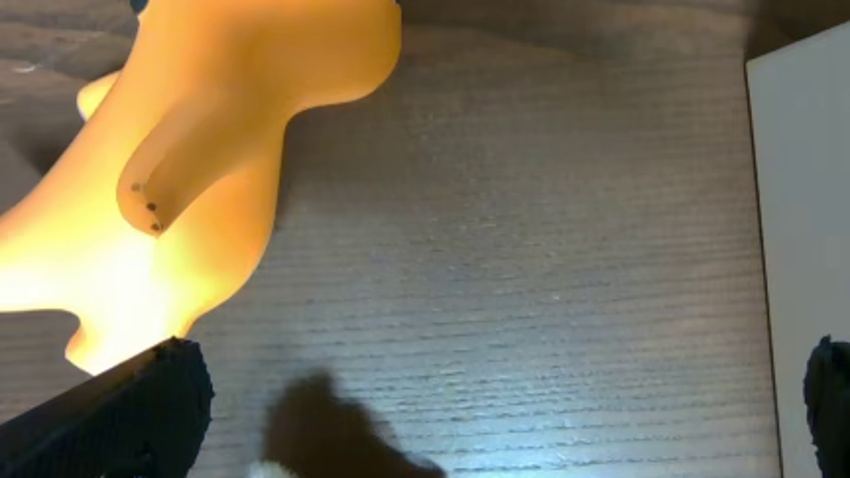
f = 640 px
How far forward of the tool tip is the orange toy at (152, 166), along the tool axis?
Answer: Around 4.9 centimetres to go.
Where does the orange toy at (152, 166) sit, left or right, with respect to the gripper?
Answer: Left, judging by the image.
